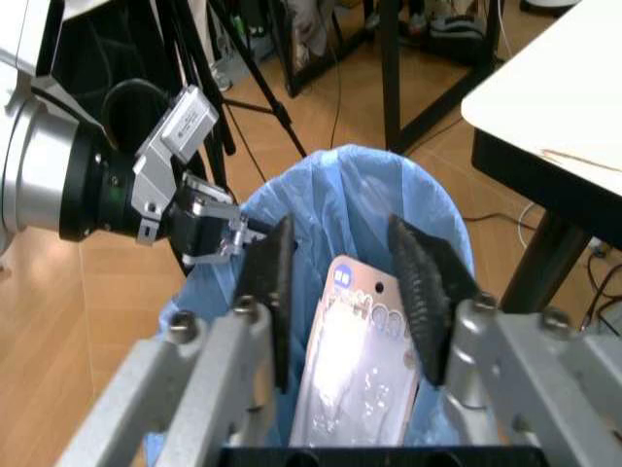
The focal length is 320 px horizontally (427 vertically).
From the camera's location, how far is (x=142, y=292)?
1429 mm

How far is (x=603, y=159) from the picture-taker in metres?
0.232

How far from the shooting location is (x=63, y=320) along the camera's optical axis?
4.724 ft

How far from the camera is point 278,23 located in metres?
1.861

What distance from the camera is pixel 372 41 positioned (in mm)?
2254

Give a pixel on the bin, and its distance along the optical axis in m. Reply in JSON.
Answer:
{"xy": [340, 185], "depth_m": 0.277}

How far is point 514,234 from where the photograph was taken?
112.8 centimetres

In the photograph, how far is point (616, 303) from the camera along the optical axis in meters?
0.887

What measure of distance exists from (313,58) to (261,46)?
1.671 ft

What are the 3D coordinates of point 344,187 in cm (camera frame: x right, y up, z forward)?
(3.2, 3.0, 27.7)

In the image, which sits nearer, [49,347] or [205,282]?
[205,282]

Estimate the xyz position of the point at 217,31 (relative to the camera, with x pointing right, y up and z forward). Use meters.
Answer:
(-0.749, 1.230, 2.567)

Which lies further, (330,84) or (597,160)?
(330,84)

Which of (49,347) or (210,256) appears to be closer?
(210,256)

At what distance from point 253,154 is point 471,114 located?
1608mm

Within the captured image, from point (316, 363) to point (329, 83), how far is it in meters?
1.963

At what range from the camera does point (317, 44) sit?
204.1cm

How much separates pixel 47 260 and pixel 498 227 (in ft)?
7.284
